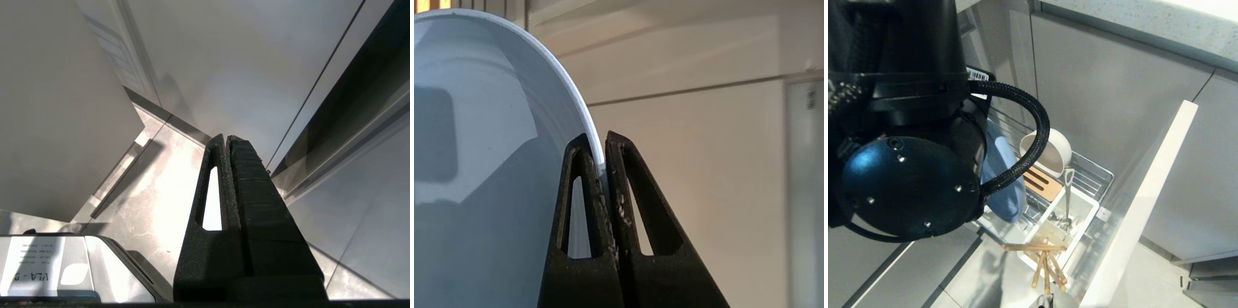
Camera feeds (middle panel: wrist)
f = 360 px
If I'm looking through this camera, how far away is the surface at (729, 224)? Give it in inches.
approx. 13.0 inches
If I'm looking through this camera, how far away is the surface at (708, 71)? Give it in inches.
approx. 13.6 inches
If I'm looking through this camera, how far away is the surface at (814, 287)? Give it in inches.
approx. 11.8 inches
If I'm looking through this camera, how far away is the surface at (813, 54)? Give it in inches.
approx. 11.7 inches
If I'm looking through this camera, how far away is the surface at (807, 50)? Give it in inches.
approx. 11.8 inches
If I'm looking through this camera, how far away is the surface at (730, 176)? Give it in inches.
approx. 13.1 inches
